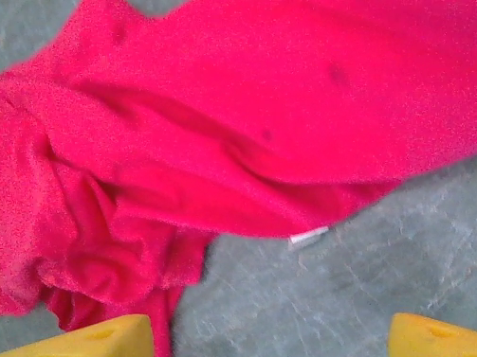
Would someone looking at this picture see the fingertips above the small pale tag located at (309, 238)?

no

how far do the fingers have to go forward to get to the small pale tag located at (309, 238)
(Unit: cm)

14

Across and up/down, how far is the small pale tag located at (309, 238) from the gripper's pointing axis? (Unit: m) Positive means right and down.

[0.03, 0.06]

